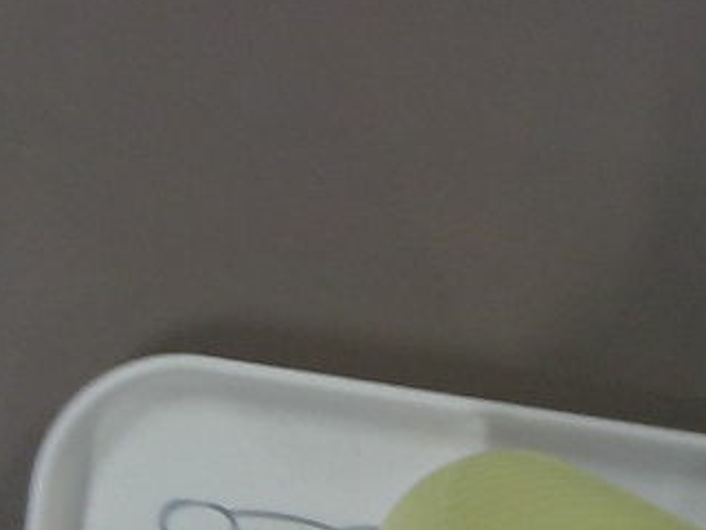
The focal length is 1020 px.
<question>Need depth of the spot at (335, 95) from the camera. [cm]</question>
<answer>24.6</answer>
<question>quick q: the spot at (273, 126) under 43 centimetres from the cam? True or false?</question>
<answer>True.</answer>
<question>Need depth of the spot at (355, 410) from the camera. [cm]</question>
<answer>24.8</answer>
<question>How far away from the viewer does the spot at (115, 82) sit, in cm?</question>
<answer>24.1</answer>
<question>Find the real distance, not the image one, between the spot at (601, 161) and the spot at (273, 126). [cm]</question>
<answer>8.1</answer>
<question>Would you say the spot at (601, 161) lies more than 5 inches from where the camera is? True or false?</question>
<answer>True.</answer>
